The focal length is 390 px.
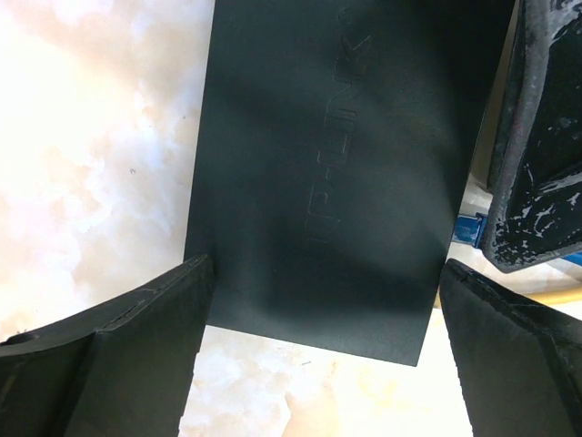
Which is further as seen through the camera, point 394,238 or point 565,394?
point 394,238

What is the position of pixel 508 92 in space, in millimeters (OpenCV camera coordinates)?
(75, -43, 129)

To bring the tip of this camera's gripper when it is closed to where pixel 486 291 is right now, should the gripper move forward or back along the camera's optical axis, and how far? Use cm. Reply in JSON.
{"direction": "back", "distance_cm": 4.5}

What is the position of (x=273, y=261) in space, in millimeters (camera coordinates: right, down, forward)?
(-6, 17, 152)

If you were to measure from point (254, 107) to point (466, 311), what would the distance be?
3.87 inches

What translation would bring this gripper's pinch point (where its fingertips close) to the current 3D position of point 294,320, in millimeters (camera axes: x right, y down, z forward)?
(-11, 21, 7)

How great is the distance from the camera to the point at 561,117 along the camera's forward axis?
8.7 cm

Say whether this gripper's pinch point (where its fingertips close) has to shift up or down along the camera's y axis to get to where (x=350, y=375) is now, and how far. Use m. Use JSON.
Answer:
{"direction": "down", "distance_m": 0.056}

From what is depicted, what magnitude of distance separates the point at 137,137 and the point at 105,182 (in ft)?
0.084

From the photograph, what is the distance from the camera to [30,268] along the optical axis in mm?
196

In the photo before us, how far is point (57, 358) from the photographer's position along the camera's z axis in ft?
0.228

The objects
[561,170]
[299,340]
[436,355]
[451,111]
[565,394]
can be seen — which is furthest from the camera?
[436,355]

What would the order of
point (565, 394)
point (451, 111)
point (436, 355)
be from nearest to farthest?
point (565, 394) → point (451, 111) → point (436, 355)

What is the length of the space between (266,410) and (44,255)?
0.427 ft

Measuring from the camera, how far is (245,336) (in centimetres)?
18.9

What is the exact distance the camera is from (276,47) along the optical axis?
0.447 feet

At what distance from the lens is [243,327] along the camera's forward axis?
0.159 m

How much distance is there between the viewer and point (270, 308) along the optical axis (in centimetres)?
15.6

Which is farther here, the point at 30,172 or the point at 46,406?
the point at 30,172

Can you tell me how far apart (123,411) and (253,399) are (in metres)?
0.117

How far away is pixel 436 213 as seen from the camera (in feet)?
0.460

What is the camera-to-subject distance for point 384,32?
0.131 metres

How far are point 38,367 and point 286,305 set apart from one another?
3.86 inches

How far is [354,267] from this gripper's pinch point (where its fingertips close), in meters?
0.012

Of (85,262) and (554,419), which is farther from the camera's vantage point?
(85,262)

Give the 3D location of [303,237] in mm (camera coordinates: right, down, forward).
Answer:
(5, 7, 149)
